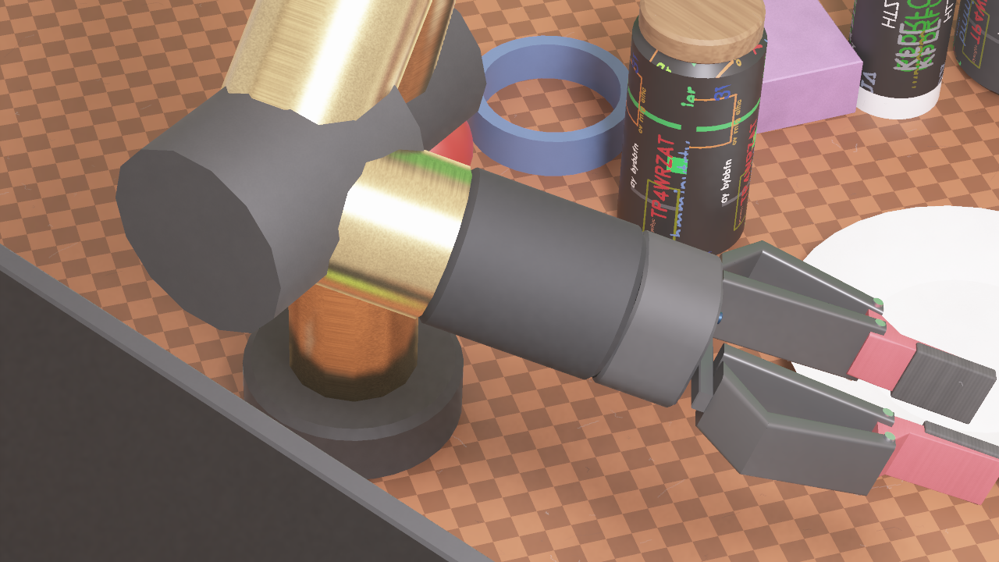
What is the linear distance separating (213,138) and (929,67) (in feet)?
2.046

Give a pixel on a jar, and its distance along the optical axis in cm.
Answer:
(692, 119), 144.3 cm

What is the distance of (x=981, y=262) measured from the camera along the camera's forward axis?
59.49 inches

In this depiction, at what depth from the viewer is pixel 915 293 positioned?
1.498 meters

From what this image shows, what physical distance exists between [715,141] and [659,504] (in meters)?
0.192

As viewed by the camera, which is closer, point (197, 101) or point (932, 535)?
point (932, 535)

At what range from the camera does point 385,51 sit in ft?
3.597

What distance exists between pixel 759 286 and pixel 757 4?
0.312m

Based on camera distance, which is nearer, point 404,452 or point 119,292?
point 404,452

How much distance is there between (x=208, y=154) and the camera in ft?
3.492

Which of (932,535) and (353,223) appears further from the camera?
(932,535)

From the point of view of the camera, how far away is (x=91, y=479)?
870 mm

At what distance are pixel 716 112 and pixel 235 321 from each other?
1.347ft

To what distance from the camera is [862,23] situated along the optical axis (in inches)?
62.22

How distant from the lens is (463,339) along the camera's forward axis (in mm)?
1467

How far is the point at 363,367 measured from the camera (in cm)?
136.9

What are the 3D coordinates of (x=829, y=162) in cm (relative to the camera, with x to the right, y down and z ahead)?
(18.0, -6.4, 157.9)

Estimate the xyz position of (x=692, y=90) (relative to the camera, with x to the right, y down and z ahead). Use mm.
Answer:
(95, -94, 1431)
